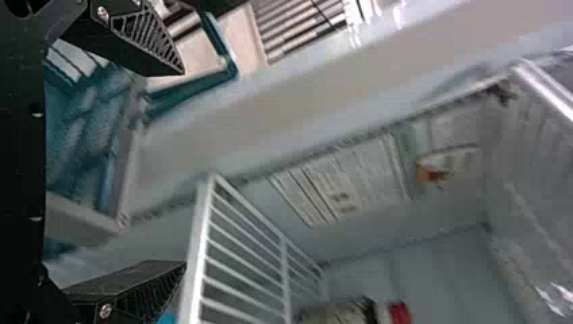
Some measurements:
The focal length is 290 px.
Question: Checking: how far is the surface at (400,266) from my camera right now? No need to be exact.
Answer: Around 19 inches.

Question: What's the distance from my viewpoint to the surface at (391,93)? No need to be exact.
Answer: Around 10 inches.

Question: Give me the range from the camera to the surface at (338,303). No need to be exact.
Answer: Around 13 inches.

